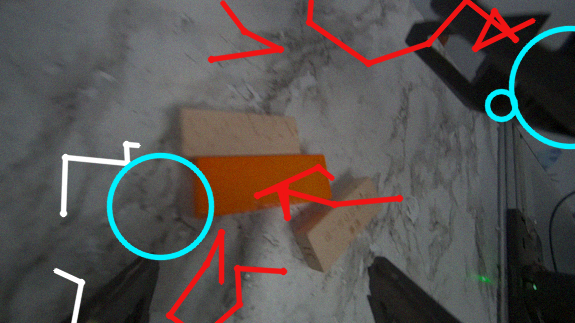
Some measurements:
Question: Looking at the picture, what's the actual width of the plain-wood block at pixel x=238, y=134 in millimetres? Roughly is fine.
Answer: approximately 26 millimetres

